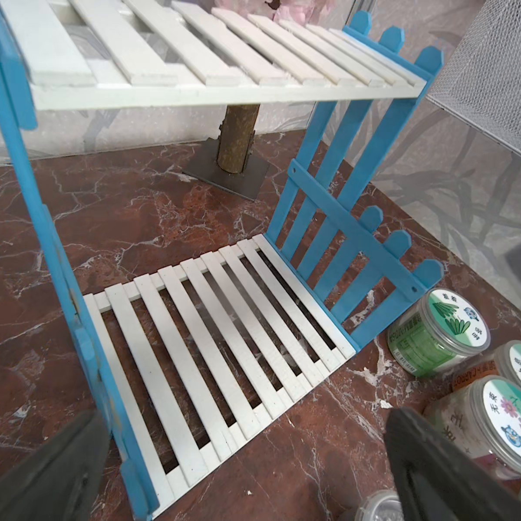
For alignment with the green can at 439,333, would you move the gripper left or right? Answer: right
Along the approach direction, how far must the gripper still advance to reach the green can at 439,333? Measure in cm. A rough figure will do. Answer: roughly 21 centimeters
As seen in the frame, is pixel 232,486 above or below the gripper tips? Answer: below
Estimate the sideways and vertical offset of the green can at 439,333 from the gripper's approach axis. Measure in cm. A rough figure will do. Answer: right by 23 centimeters, then down by 14 centimeters
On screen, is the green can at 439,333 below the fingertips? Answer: no
